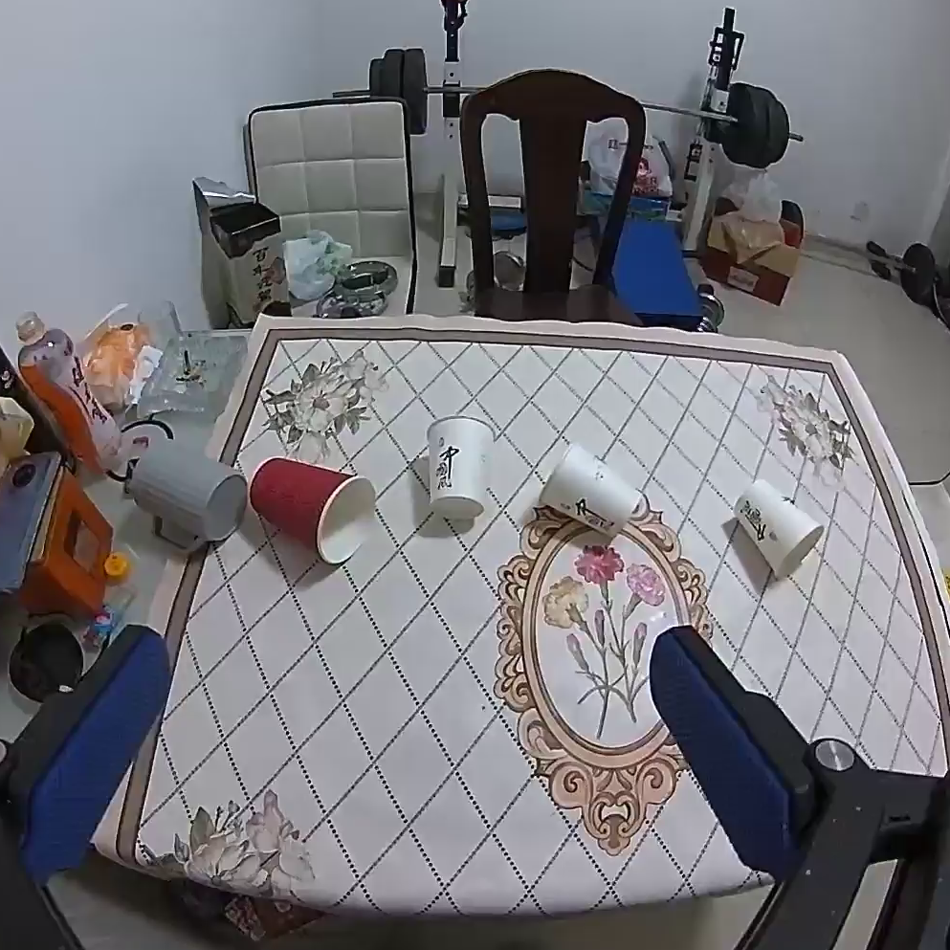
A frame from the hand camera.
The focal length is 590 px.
**What gripper opening do I need for the red paper cup at (318, 505)?**
roughly 7.4 centimetres

**Now find how far the white paper cup at (785, 532) is from the red paper cup at (318, 505).**
roughly 45.6 centimetres

**The white paper cup at (785, 532) is how far from the camera?**
roughly 49.0 centimetres

